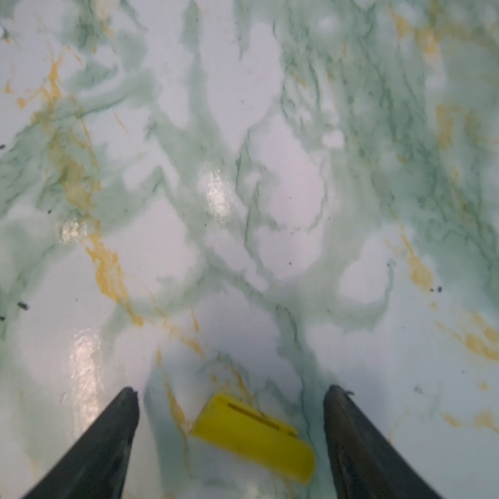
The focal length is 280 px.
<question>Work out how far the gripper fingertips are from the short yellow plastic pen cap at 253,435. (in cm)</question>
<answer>approximately 1.4 cm</answer>
